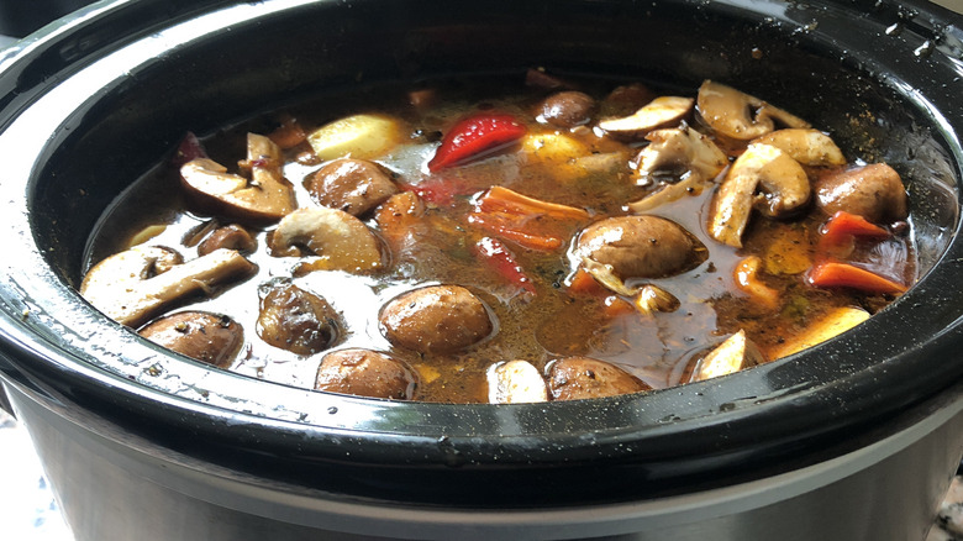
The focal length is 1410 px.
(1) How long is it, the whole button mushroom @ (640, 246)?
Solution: 4.0 cm.
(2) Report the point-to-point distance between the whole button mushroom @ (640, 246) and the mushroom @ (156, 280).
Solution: 15.0 cm.
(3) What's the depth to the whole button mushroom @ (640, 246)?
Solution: 44.0 cm.
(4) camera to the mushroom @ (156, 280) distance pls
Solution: 42.8 cm.
